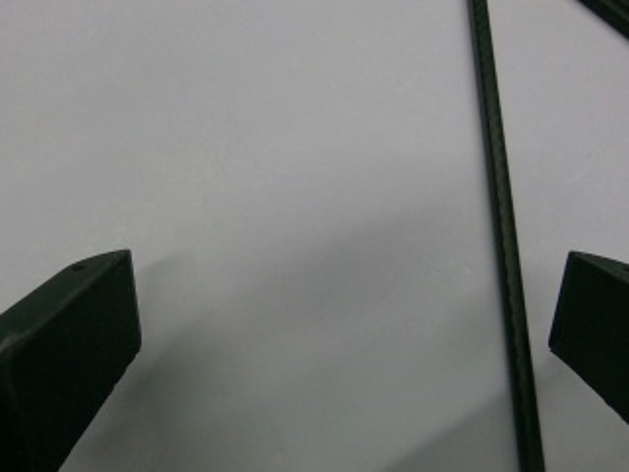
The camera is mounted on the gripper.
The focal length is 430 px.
Prompt: the depth at the rod located at column 504, row 246? Measure in centimeters.
Response: about 12 centimetres

Prompt: What depth does the camera see the surface at column 160, row 433 at? Measure in centimeters.
Response: about 10 centimetres

Prompt: Give me the depth of the surface at column 413, row 97. Measure in centimeters.
Response: about 14 centimetres

Prompt: For this image, determine the depth of the surface at column 160, row 305. Measure in centimeters.
Response: about 11 centimetres

Prompt: How far from the camera would you say the surface at column 500, row 305 is? Measure in centimeters.
Response: about 11 centimetres

Prompt: Give the depth of the surface at column 227, row 199 relative to the camera. Measure in centimeters.
Response: about 12 centimetres

Prompt: what is distance of the surface at column 478, row 152 to the camera
Measure in centimeters.
Response: about 13 centimetres

Prompt: From this vantage point, how far off is the surface at column 543, row 248? Measure in centimeters.
Response: about 12 centimetres

